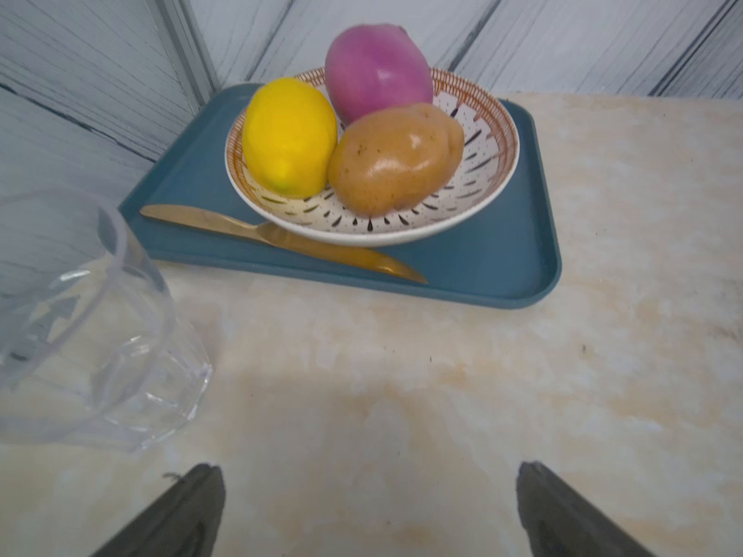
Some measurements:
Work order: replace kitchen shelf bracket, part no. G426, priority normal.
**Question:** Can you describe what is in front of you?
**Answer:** A patterned bowl holding a yellow, a purple and a brown item sits on a dark blue-green tray, with a gold-colored knife lying beside it. A clear plastic container is on the left of a pale, mottled tabletop. Behind them is a whitish-gray wood-look surface.

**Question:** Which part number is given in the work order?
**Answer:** G426

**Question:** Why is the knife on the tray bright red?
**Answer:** It isn't red; it's gold-colored.

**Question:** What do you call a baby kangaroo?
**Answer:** A joey.

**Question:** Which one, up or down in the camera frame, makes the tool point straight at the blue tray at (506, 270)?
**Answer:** Up, in the image.

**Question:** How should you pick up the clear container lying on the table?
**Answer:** Grip it gently by its side or rim so that it doesn't crack or slip.

